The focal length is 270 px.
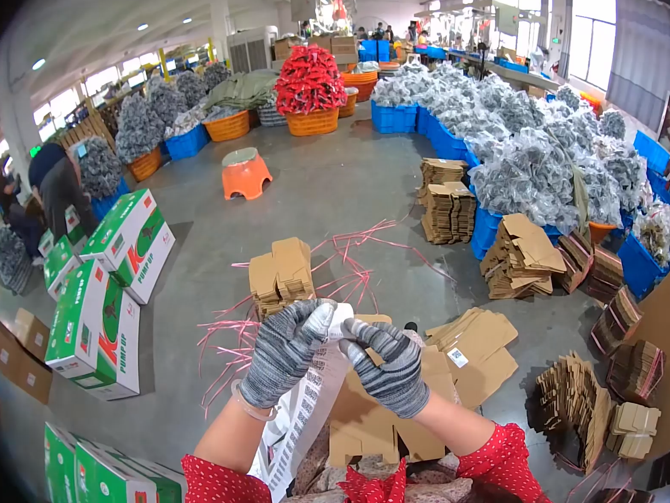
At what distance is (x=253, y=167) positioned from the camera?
5.314 ft

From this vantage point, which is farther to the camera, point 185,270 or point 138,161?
point 138,161

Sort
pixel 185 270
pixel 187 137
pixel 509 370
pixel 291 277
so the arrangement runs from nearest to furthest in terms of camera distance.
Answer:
pixel 509 370
pixel 291 277
pixel 185 270
pixel 187 137

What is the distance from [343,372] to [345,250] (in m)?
0.988

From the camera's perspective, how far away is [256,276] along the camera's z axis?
966mm

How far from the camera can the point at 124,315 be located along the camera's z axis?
97.0cm

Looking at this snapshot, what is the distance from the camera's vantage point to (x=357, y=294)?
3.748 feet

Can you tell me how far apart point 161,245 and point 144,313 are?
0.422 meters

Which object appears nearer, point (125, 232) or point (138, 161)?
point (125, 232)

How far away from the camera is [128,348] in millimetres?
896

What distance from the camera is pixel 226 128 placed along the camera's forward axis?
2.334m

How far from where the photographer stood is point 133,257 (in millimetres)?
1089

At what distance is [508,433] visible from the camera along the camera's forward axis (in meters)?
0.254

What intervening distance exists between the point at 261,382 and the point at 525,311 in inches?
46.44

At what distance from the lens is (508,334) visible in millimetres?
752

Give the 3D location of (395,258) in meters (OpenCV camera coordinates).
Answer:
(0.291, 0.034, 1.245)

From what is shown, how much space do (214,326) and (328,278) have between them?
0.576 metres

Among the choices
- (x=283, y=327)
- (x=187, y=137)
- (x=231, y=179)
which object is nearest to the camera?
(x=283, y=327)

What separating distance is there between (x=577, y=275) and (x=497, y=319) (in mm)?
547

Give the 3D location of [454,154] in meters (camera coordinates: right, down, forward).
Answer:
(0.826, -0.682, 1.618)

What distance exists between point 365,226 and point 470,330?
81.1cm

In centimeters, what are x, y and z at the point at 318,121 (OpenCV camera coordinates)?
(-17.2, -119.9, 224.2)

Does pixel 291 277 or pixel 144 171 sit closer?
pixel 291 277
